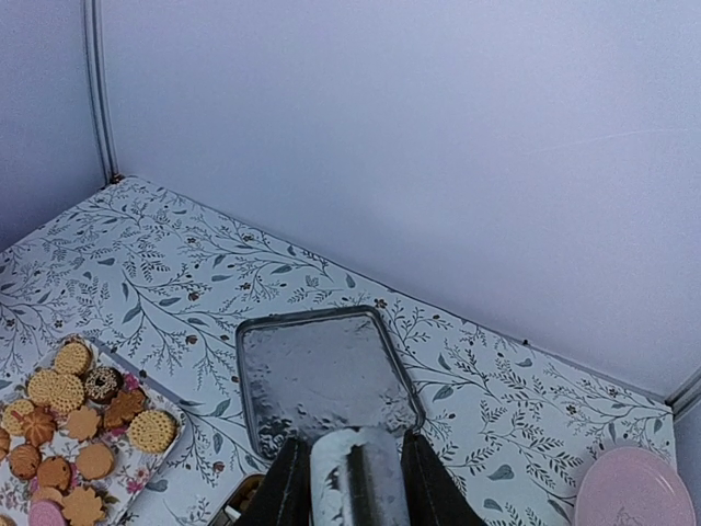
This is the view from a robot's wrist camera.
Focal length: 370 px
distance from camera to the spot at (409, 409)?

38.4 centimetres

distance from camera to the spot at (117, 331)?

40.5 centimetres

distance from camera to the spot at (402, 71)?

38.3 centimetres

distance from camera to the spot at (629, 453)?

32.0 centimetres

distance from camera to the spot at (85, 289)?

44.6 centimetres

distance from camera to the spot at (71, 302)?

42.2 centimetres

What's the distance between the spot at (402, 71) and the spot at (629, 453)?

52.7 centimetres

